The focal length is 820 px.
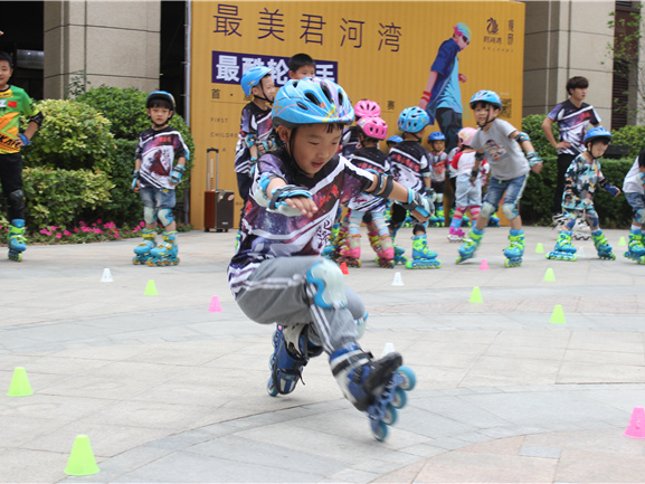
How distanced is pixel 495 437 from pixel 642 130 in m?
16.5

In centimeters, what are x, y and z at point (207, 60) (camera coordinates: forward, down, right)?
(1541, -339, -215)

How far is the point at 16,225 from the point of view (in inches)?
407

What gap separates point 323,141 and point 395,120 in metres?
13.7

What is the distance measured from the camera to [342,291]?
387 centimetres

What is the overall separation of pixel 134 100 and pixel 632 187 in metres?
8.51

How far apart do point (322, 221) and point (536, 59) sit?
60.4 feet

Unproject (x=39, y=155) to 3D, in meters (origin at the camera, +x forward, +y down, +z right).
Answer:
(13.66, -1.43, -4.69)

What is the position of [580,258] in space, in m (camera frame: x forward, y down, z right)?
(12.06, 0.25, 3.79)

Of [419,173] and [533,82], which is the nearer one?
[419,173]

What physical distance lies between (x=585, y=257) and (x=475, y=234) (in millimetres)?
2192

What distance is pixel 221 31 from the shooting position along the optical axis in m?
15.5

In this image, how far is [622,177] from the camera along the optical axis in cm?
1821

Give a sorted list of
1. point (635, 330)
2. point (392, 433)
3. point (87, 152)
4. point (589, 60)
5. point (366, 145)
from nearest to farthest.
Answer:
1. point (392, 433)
2. point (635, 330)
3. point (366, 145)
4. point (87, 152)
5. point (589, 60)

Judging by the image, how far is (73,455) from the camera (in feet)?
10.9

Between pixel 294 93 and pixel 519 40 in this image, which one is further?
pixel 519 40

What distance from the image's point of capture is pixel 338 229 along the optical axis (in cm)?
1085

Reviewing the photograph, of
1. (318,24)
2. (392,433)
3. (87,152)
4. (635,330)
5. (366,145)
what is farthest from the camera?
(318,24)

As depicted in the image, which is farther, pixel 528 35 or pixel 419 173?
pixel 528 35

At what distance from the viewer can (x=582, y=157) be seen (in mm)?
11815

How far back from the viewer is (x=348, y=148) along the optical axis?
34.1 feet

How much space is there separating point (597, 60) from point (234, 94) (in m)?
10.3

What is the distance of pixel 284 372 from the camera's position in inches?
175
